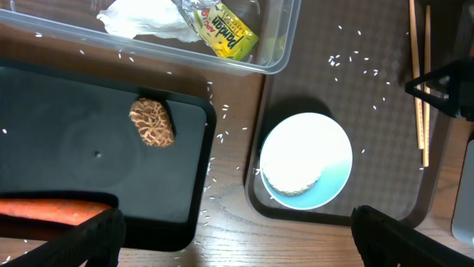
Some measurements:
Input: With 40 cm more along my pointing direction, would I still be short of the bowl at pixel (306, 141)?
Output: No.
